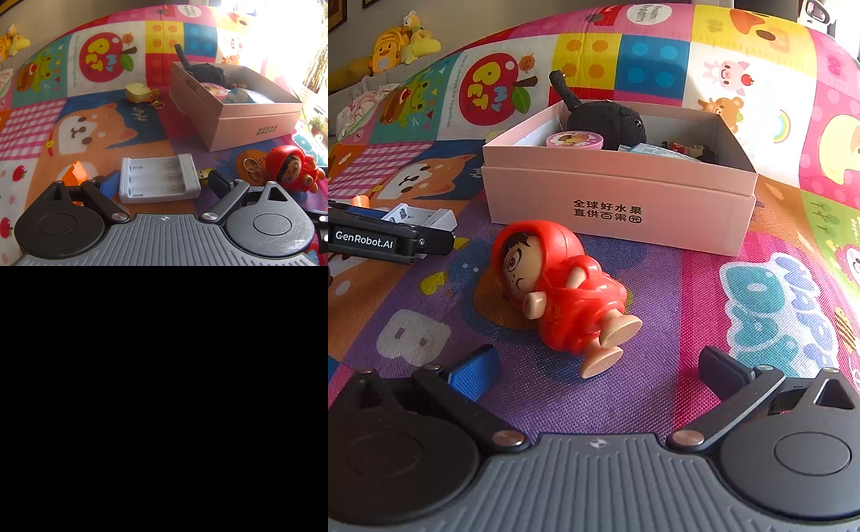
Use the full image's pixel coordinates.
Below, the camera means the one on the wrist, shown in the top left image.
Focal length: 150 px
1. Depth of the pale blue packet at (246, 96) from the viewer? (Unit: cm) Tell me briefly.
Estimated at 23.6 cm.
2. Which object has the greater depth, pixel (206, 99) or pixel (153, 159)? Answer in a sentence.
That would be pixel (206, 99).
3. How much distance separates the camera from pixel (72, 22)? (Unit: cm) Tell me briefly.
Estimated at 75.0 cm.
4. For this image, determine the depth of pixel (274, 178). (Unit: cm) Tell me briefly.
Depth: 12.9 cm.
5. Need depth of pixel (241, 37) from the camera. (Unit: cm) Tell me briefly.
Around 35.9 cm.
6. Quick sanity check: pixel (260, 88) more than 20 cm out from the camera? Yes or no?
yes
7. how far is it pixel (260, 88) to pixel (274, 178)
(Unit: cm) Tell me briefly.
24.2 cm or so.
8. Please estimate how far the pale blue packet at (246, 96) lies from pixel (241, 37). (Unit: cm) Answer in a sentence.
That's roughly 28.5 cm.
